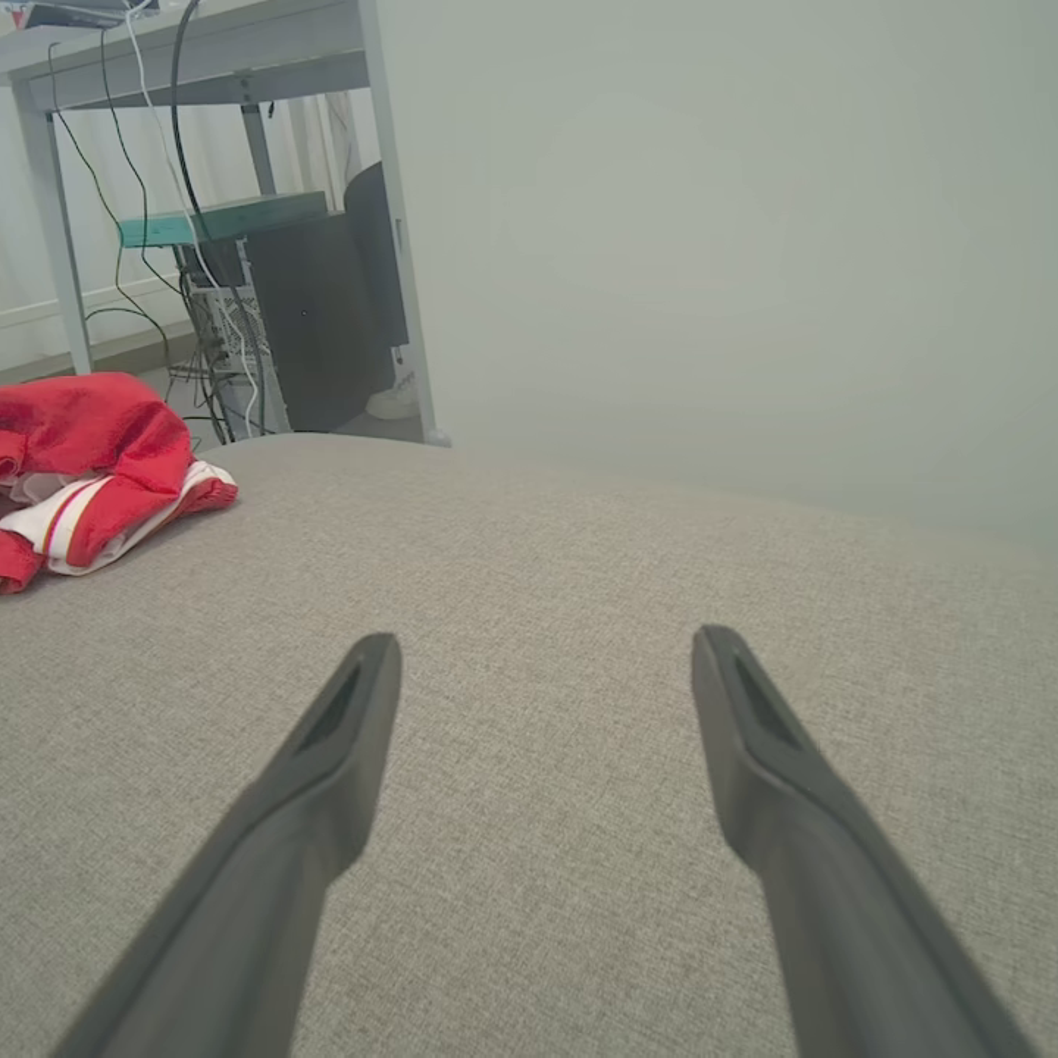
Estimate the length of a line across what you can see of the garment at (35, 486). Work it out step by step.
Actual span ≈ 11.7 cm
Edge pixels: (9, 387), (58, 572)
Apparent span = √((58 − 9)² + (572 − 387)²) = 191 px
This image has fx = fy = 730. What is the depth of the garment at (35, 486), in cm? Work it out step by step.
Distance = focal length × actual span / apparent span = 730 × 11.7 / 191 = 44.7 cm
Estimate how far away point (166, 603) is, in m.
0.389
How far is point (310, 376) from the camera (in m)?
1.687
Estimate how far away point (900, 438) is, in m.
0.682
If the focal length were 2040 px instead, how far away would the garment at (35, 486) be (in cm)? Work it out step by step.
Distance = focal length × actual span / apparent span = 2040 × 11.7 / 191 = 125.0 cm
